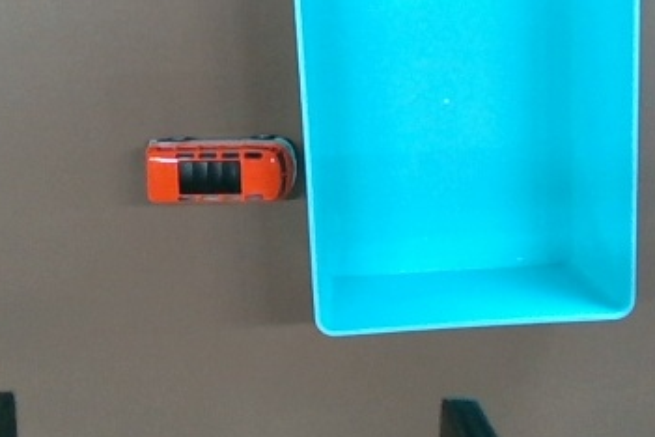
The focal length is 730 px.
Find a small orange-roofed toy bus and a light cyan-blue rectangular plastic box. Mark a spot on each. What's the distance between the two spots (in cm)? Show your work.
Small orange-roofed toy bus: pixel (219, 172), depth ~ 57.6 cm
Light cyan-blue rectangular plastic box: pixel (607, 101), depth ~ 53.6 cm
Gap in the image plane ~ 29.7 cm
Depth gap = 57.6 - 53.6 = 4.0 cm
Straight-line distance = sqrt(gap in the image plane**2 + depth gap**2) = sqrt(29.7**2 + 4.0**2) = 30.0 cm
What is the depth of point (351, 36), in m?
0.610
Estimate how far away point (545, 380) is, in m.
0.656
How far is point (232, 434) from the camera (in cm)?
67.2
